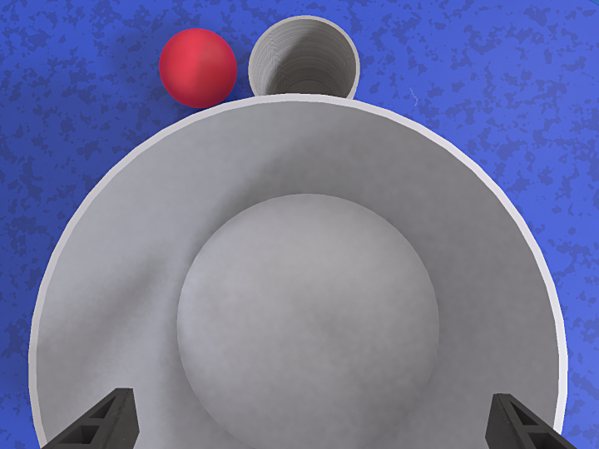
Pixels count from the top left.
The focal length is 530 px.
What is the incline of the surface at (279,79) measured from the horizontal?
79 deg.

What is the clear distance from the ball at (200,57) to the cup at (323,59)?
2.1 cm.

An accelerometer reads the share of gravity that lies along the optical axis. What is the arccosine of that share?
7 deg.

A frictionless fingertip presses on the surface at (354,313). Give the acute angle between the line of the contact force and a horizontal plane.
90 deg.

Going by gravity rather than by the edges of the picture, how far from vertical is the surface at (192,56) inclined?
82 deg.

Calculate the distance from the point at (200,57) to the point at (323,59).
6.5 cm.

